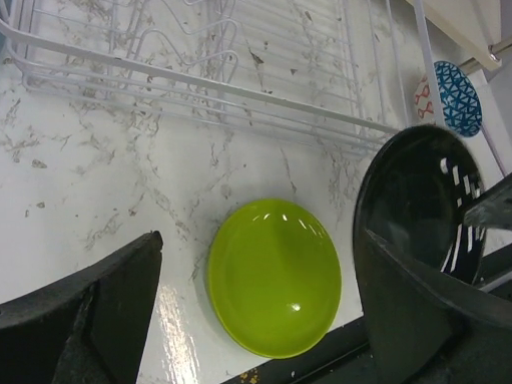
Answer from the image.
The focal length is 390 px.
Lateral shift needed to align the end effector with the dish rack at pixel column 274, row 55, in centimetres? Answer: 2 to the right
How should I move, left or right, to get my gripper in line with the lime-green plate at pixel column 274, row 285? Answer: right
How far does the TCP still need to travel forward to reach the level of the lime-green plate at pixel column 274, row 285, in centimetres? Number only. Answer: 10
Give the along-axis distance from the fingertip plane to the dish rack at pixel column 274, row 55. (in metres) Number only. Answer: 0.35
